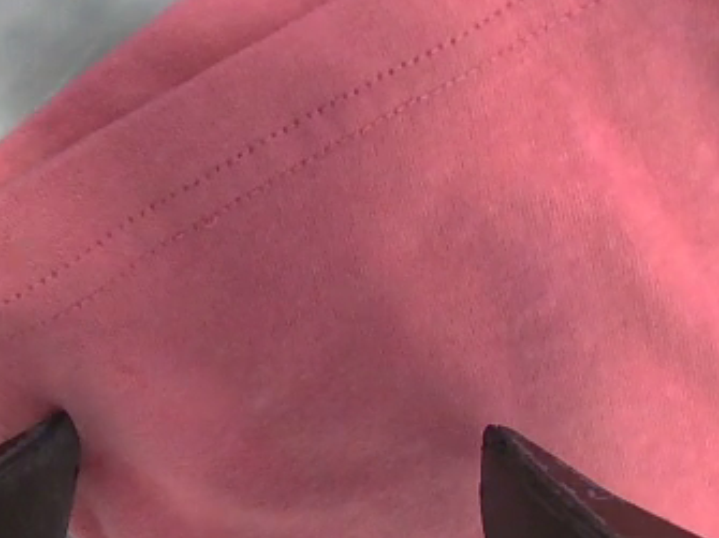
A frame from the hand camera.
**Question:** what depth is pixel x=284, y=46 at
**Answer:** 13.8cm

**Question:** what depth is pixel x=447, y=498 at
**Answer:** 16.7cm

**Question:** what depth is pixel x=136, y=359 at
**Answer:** 14.5cm

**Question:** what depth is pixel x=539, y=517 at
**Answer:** 11.0cm

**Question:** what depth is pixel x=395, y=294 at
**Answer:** 15.5cm

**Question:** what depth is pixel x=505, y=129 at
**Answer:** 15.1cm

